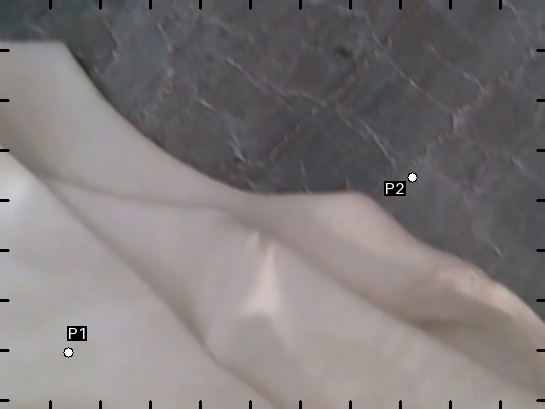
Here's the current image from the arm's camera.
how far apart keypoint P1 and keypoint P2 10.2 centimeters
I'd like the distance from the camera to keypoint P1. 17.7 centimeters
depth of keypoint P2 17.8 centimeters
